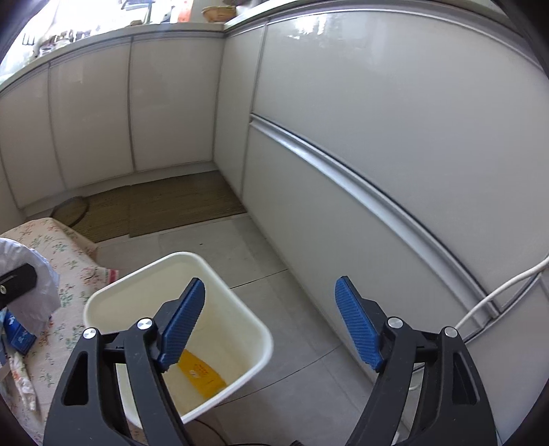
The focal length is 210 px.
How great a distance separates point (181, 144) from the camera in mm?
869

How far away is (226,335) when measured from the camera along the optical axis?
381mm

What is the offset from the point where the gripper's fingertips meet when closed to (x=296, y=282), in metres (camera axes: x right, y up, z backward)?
(0.079, -0.132, -0.500)

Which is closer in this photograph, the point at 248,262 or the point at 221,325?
the point at 221,325

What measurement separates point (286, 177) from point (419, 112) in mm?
334

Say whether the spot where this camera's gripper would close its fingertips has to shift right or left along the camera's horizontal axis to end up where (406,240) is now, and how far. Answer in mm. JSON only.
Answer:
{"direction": "right", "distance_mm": 187}

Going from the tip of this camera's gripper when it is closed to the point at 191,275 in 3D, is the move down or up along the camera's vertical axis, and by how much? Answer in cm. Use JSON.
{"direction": "down", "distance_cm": 4.5}

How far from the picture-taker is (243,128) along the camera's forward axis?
2.072 feet

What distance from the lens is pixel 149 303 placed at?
0.302 m

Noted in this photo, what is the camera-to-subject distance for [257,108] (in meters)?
0.529

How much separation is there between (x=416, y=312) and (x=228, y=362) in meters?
0.384

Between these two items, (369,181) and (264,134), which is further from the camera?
(264,134)

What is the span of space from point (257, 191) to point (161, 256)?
37.5 centimetres

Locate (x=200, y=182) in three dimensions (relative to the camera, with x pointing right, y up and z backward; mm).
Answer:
(-334, 215, -967)

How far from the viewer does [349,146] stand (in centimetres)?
30.7

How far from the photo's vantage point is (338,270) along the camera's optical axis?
1.287 feet

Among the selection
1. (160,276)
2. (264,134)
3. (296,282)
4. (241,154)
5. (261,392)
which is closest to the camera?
(160,276)

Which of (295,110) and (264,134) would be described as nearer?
(295,110)

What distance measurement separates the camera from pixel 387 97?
21.9 centimetres

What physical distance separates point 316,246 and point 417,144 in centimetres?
28.9

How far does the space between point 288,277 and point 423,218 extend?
473 mm

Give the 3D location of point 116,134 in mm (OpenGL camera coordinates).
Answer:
(-658, 399, -664)

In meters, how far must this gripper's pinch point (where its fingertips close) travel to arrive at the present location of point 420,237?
0.226

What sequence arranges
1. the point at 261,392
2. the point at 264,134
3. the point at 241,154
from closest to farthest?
the point at 261,392 → the point at 264,134 → the point at 241,154

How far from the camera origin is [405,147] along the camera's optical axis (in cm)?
22.2

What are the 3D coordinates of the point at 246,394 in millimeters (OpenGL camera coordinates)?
(-53, -373, -362)

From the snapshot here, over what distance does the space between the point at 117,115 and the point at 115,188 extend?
37.0cm
